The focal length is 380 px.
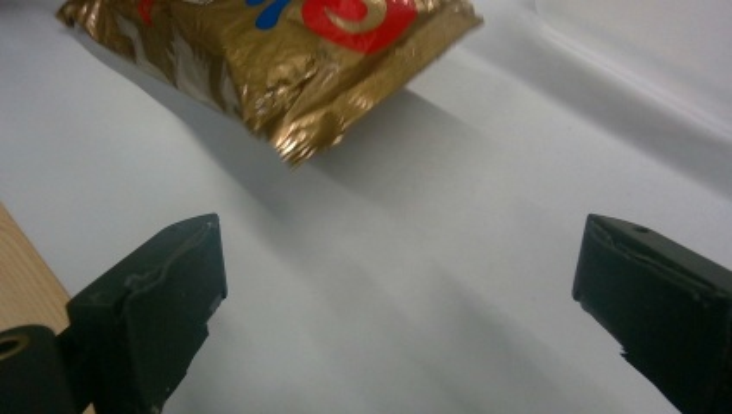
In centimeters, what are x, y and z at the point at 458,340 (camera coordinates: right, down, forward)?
(3.1, 4.4, 12.4)

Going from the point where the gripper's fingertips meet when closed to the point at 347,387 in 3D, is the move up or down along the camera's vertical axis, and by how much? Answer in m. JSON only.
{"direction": "down", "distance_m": 0.048}

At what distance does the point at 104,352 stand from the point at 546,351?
122 millimetres

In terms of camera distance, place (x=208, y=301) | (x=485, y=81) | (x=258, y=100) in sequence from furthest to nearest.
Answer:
1. (x=485, y=81)
2. (x=258, y=100)
3. (x=208, y=301)

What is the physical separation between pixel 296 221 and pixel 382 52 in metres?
0.068

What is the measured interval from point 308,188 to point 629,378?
0.129 metres

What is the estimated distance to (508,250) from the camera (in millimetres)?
139

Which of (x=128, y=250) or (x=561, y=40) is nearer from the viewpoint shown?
(x=128, y=250)

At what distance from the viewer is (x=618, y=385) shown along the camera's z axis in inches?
4.67

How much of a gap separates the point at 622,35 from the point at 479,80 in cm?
9.0

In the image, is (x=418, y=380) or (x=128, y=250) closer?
(x=418, y=380)

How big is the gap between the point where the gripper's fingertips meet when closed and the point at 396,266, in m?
0.026

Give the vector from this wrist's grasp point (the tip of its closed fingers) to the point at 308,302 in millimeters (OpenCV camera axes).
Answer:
(-28, 24, 16)

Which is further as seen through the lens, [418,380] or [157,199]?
[157,199]

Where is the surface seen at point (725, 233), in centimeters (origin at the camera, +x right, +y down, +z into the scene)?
(14.1, 1.0, 14.6)

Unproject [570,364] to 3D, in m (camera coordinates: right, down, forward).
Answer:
(0.067, 0.051, 0.121)

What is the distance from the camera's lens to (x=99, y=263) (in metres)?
0.136

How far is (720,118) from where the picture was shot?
17.4cm

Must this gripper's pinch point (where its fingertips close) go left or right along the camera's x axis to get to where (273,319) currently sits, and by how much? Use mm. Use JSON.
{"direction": "left", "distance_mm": 40}

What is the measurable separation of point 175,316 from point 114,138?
13.2 centimetres

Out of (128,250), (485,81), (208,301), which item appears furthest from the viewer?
(485,81)

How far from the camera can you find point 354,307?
128 millimetres

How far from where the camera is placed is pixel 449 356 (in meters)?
0.121

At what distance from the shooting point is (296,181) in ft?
0.498

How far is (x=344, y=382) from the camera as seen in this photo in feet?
0.384

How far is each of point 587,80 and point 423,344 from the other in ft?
0.501

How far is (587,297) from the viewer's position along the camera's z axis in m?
0.086
